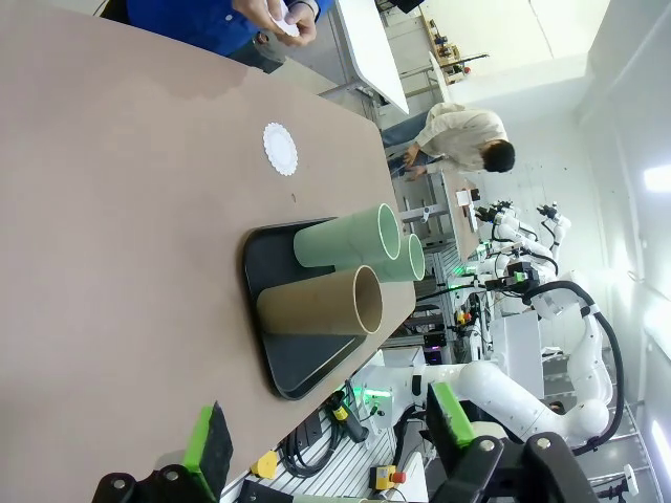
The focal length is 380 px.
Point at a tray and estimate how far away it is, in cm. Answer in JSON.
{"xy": [299, 361], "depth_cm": 58.3}
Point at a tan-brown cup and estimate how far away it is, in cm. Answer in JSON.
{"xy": [339, 303], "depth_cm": 44.0}
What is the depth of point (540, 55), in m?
3.957
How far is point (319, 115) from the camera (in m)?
0.789
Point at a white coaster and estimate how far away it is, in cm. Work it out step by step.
Location: (278, 141)
Opposite edges: (271, 122), (289, 175)
Size in the image = √((289 − 271)² + (175 − 122)²) = 56 px
Physical size ≈ 9.8 cm
Depth = focal length × physical size ÷ size in the image = 380 × 9.8 ÷ 56 = 66.5 cm
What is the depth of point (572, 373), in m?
0.866
